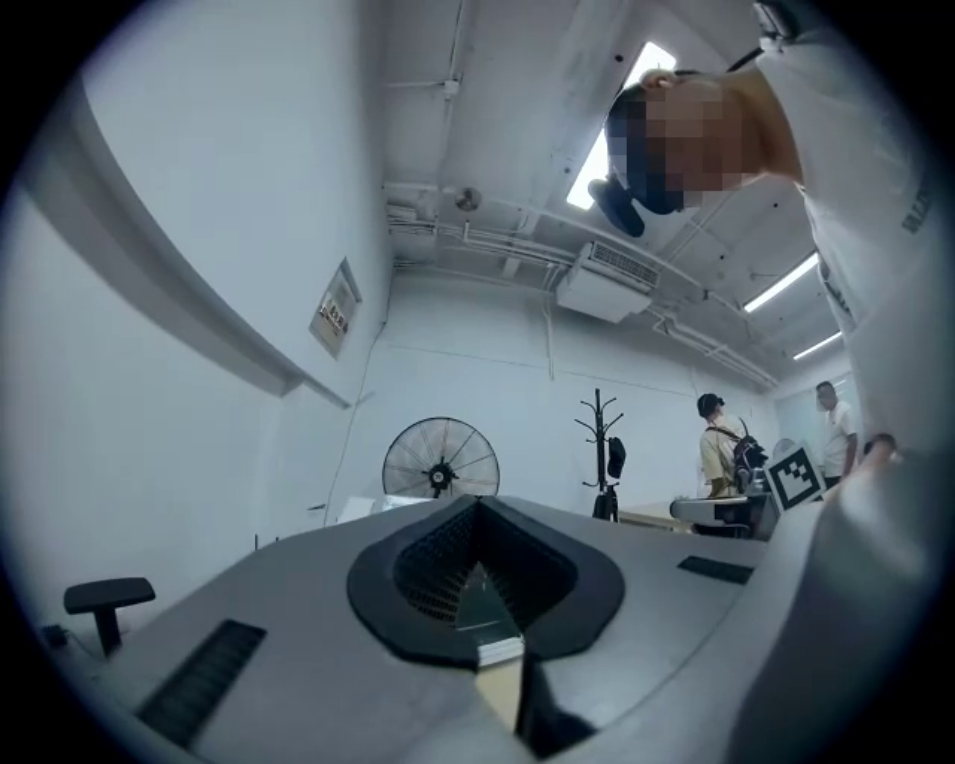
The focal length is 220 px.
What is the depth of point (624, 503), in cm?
186.3
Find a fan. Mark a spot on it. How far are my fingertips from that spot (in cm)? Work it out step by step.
Where the fingertips would meet: at (495, 482), depth ~ 11.0 cm
Fan: at (439, 454), depth ~ 144.4 cm
Forward = object depth - fingertip depth = 144.4 - 11.0 = 133.4 cm
Right of the fingertips ~ -28.1 cm
Down from the fingertips ~ 45.0 cm
Straight-line distance = sqrt(forward**2 + right**2 + down**2) = sqrt(133.4**2 + (-28.1)**2 + 45.0**2) = 143.6 cm
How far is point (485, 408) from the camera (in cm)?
199.9
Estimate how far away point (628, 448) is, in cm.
207.5
